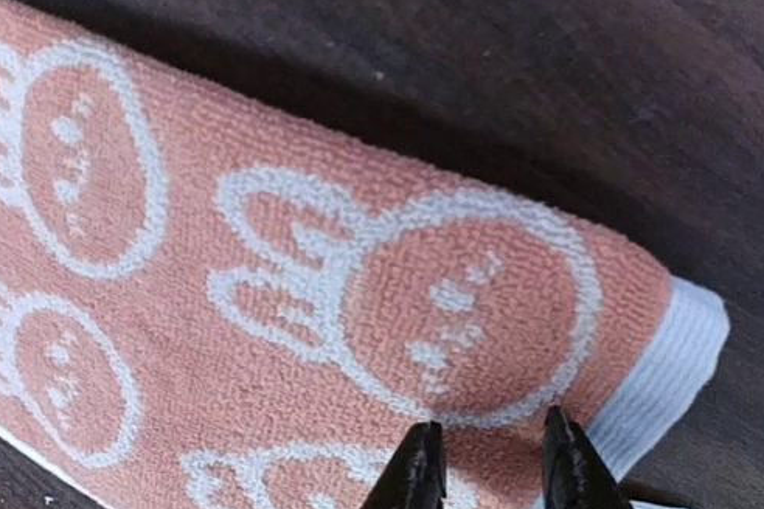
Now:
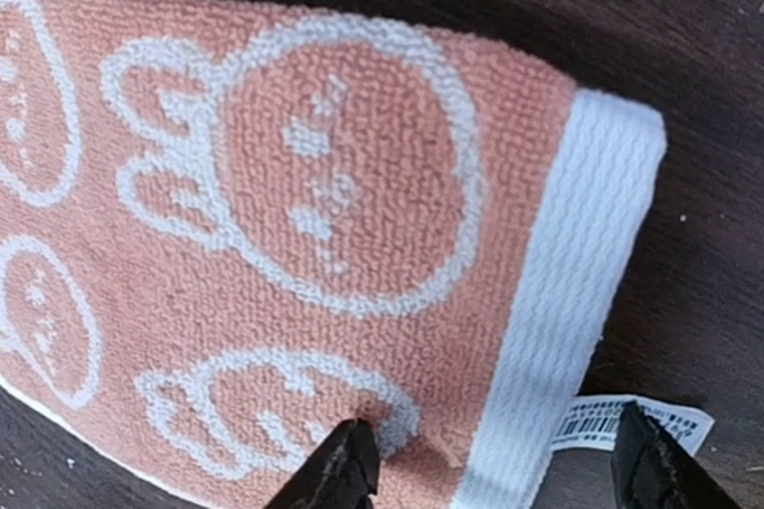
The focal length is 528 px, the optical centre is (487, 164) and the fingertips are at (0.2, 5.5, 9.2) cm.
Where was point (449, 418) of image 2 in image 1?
[507, 503]
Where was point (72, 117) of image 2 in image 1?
[156, 207]
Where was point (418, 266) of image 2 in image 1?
[513, 392]
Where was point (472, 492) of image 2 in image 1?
out of view
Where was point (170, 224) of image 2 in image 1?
[266, 331]
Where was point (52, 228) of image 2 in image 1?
[97, 300]
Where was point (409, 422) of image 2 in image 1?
out of view
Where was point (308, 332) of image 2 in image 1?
[388, 436]
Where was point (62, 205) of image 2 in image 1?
[118, 283]
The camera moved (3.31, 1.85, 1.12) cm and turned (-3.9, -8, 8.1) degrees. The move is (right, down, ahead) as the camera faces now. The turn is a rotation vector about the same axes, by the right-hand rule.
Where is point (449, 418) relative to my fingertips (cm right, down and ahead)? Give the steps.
Match in image 1: (507, 503)
Lens distortion: too large to triangulate
Depth by eye ≈ 8.8 cm
Right of the camera ≈ -0.7 cm
Down from the camera ≈ 4.6 cm
From the fingertips = (right, down, depth) − fingertips = (-0.7, 4.6, 8.8) − (0.2, 5.5, 9.2) = (-0.9, -0.9, -0.4) cm
Between the fingers? yes
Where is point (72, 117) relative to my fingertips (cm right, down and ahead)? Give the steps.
Match in image 1: (156, 207)
Lens distortion: too large to triangulate
Depth by eye ≈ 8.0 cm
Right of the camera ≈ -8.1 cm
Down from the camera ≈ -0.9 cm
From the fingertips = (right, down, depth) − fingertips = (-8.1, -0.9, 8.0) − (0.2, 5.5, 9.2) = (-8.3, -6.4, -1.2) cm
Between the fingers? no
